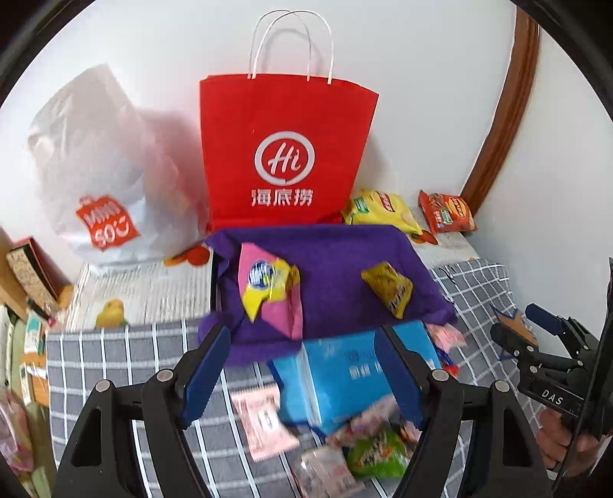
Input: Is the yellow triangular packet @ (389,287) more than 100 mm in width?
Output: no
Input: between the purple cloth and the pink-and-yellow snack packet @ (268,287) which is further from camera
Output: the purple cloth
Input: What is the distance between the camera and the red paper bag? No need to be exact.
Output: 298 mm
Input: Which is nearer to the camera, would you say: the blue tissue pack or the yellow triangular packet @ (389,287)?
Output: the blue tissue pack
